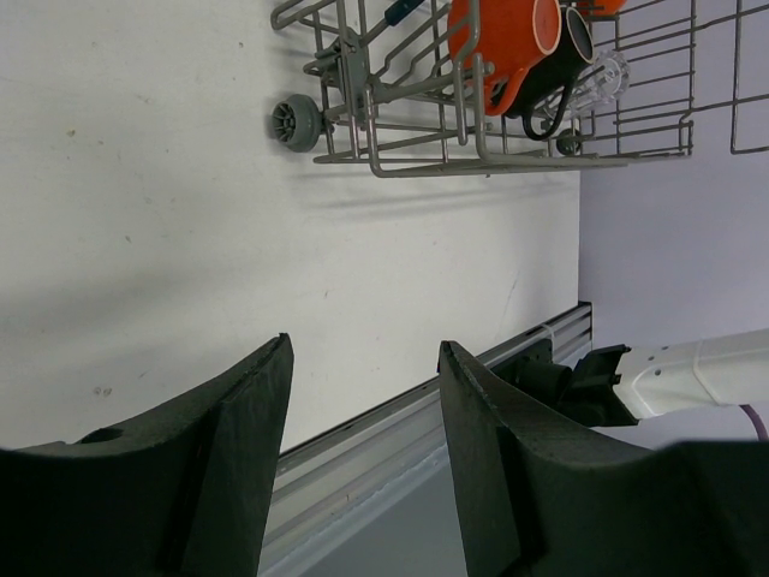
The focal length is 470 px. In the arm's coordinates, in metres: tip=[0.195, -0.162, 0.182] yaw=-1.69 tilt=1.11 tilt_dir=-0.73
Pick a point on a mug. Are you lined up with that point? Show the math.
Mug: pixel (566, 66)
Spot straight below the gripper: (139, 307)
Error right in the image: about 0.290 m
Error up in the image: about 0.191 m
Image right, in the arm's axes = (cos(yaw), sin(yaw)) = (cos(-1.69), sin(-1.69)) = (-0.119, -0.993)
Image up, in the arm's axes = (-sin(yaw), cos(yaw)) = (0.993, -0.119)
Move = error right * image right + error up * image up = 0.290 * (-0.119, -0.993) + 0.191 * (0.993, -0.119) = (0.155, -0.311) m
Target = tip + move = (0.195, -0.162) + (0.155, -0.311) = (0.350, -0.473) m
Distance to move = sqrt(0.155^2 + (-0.311)^2) = 0.347 m
Lined up (within 0.02 m)? 0.347 >= 0.02, so no
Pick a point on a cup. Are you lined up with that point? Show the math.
Cup: pixel (504, 49)
Spot straight below the gripper: (139, 307)
Error right in the image: about 0.171 m
Error up in the image: about 0.162 m
Image right, in the arm's axes = (cos(yaw), sin(yaw)) = (cos(-1.69), sin(-1.69)) = (-0.119, -0.993)
Image up, in the arm's axes = (-sin(yaw), cos(yaw)) = (0.993, -0.119)
Move = error right * image right + error up * image up = 0.171 * (-0.119, -0.993) + 0.162 * (0.993, -0.119) = (0.141, -0.189) m
Target = tip + move = (0.195, -0.162) + (0.141, -0.189) = (0.336, -0.351) m
Distance to move = sqrt(0.141^2 + (-0.189)^2) = 0.236 m
Lined up (within 0.02 m)? 0.236 >= 0.02, so no
